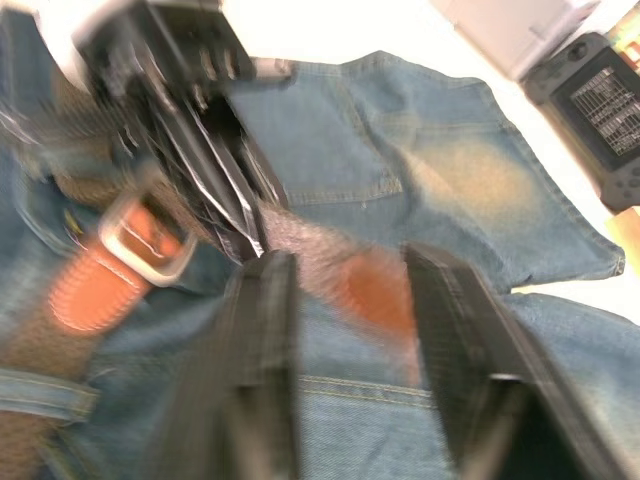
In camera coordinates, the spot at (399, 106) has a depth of 0.385 m.
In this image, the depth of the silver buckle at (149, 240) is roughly 0.162 m.
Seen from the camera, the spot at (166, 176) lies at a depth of 0.135 m.
